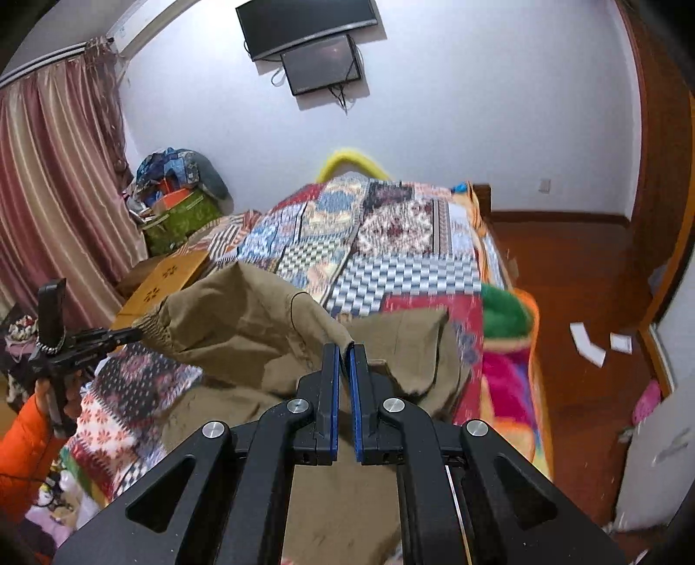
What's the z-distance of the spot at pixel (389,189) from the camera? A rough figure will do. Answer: 780 millimetres
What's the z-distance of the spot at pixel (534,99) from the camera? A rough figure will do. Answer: 912 millimetres
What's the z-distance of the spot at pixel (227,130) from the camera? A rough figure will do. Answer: 1426 millimetres
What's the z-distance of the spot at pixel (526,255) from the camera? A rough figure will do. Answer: 1194 millimetres
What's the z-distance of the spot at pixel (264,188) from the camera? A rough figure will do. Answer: 1687 millimetres
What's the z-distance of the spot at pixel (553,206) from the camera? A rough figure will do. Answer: 1303 millimetres
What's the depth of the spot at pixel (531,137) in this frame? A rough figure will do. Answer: 1078 millimetres
